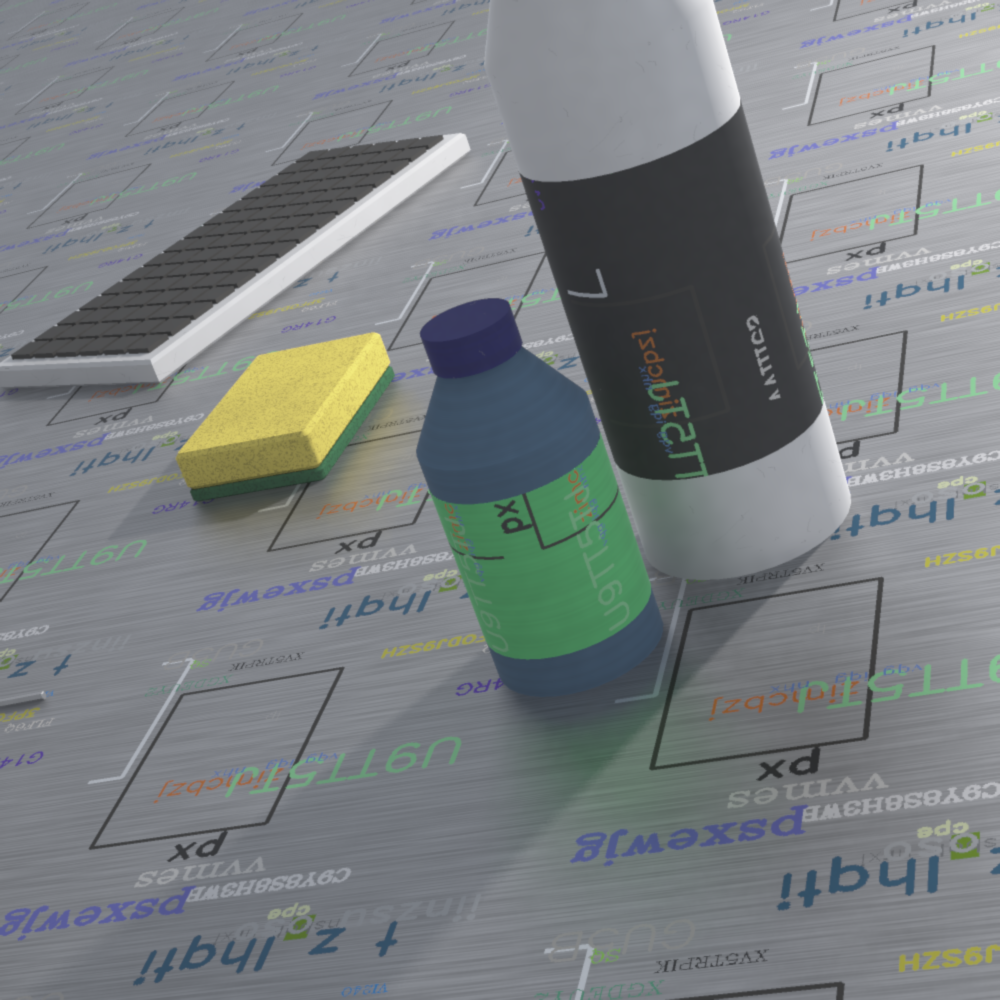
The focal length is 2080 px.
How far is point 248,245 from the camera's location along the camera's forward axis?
3.957 feet

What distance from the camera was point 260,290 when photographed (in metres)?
1.144

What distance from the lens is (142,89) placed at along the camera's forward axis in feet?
5.887

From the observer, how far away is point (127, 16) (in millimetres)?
2160

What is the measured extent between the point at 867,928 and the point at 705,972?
4.3 centimetres

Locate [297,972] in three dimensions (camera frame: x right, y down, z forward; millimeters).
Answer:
(-58, 134, 593)

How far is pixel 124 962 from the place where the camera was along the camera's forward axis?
62.5 cm

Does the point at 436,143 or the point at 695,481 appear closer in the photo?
the point at 695,481

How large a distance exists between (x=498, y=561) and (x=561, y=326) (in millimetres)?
332

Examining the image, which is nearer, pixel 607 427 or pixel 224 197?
pixel 607 427

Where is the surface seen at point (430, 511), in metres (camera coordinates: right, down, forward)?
(-0.028, 0.005, 0.840)

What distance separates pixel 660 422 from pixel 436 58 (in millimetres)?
910

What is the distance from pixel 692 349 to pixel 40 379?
56.0 cm

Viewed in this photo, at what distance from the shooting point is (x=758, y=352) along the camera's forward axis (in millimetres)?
684

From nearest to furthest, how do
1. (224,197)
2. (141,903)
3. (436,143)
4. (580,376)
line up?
1. (141,903)
2. (580,376)
3. (436,143)
4. (224,197)

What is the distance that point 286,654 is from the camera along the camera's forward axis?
2.525ft

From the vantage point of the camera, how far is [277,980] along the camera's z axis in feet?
1.944

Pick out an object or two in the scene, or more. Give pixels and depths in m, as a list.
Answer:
- sponge [286,418]: 0.915 m
- keyboard [229,266]: 1.176 m
